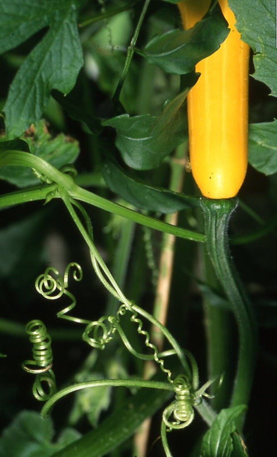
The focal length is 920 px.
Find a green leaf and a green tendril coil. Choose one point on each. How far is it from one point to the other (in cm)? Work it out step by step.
Green leaf: pixel (151, 132), depth ≈ 64.8 cm
Green tendril coil: pixel (40, 361), depth ≈ 66.4 cm
Offset across the image ≈ 18.1 cm
Depth offset = 66.4 - 64.8 = 1.6 cm
Distance = sqrt(offset across the image^2 + depth offset^2) = sqrt(18.1^2 + 1.6^2) = 18.2 cm
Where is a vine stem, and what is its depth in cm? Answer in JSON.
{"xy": [232, 293], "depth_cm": 70.4}
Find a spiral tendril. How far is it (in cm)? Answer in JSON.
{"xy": [147, 340], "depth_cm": 66.5}
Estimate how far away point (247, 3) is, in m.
0.596
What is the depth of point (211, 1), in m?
0.621
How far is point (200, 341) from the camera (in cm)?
100.9
